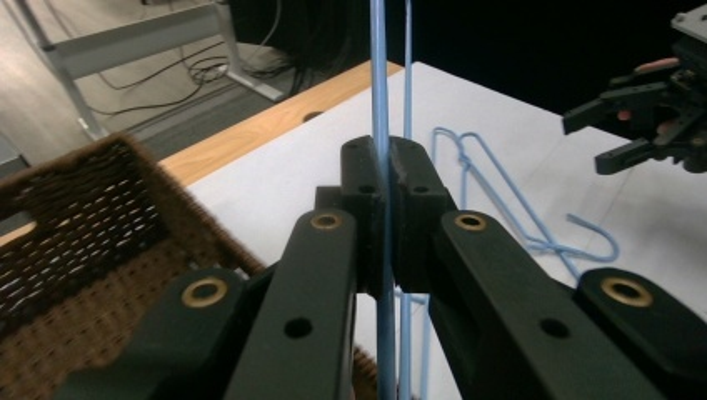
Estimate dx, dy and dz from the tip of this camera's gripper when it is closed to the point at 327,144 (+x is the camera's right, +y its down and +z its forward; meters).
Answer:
(-0.040, -0.073, 0.392)

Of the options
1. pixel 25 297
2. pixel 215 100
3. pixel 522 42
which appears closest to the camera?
pixel 25 297

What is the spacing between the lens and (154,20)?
151.9cm

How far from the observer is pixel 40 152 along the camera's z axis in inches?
60.07

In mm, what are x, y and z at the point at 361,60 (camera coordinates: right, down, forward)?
(35, -640, 1657)

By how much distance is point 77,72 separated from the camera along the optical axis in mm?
1403

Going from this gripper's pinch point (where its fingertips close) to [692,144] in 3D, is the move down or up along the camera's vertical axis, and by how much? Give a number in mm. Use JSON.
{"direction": "up", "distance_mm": 45}

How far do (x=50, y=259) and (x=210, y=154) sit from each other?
238 millimetres

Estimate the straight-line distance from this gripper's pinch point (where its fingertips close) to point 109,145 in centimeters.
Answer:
29.1

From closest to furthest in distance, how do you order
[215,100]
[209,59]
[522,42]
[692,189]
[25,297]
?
[25,297], [692,189], [522,42], [215,100], [209,59]

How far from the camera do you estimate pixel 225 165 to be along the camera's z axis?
46.2 centimetres

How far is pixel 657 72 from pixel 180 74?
216.4 cm

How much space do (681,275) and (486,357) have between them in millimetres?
427

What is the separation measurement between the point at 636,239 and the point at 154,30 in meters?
1.80

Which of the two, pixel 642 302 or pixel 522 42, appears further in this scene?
pixel 522 42

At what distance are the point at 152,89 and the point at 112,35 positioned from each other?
0.47 metres

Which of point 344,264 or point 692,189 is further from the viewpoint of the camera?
point 692,189

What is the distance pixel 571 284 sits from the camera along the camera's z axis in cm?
34.8

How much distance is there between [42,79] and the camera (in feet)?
6.48

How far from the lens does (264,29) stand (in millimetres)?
1912

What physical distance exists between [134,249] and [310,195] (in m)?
0.19

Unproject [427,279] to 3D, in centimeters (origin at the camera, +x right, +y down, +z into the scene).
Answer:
(1.8, 2.0, 9.0)

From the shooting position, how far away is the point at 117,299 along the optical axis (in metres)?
0.32

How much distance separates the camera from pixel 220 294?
63 mm

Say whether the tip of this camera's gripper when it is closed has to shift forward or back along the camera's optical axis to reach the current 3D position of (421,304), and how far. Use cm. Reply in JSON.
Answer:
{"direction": "forward", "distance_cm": 22.2}

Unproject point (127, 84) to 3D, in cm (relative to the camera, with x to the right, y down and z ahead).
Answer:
(-120.2, -61.9, 191.1)

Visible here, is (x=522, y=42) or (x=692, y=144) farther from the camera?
(x=522, y=42)
